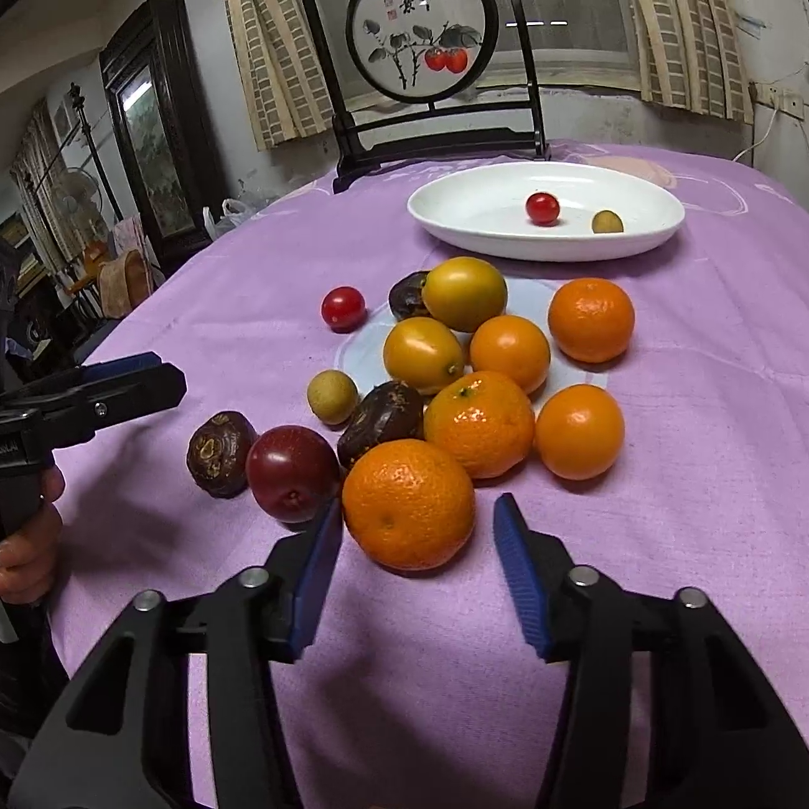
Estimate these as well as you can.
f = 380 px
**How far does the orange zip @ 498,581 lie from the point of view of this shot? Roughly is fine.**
I'd need a view that shows the orange zip, and this one doesn't.

**Find a white oval plate. Give the pixel, then the depth in cm.**
476,218, 34 centimeters

**Where in the image can you see a small yellow fruit?**
333,396

**What's the depth of the small yellow-brown fruit @ 607,223 in this frame? Roughly is fine.**
24 centimeters.

**Find a dark red fruit. Give the pixel, then the depth in cm.**
292,470, 13 centimeters

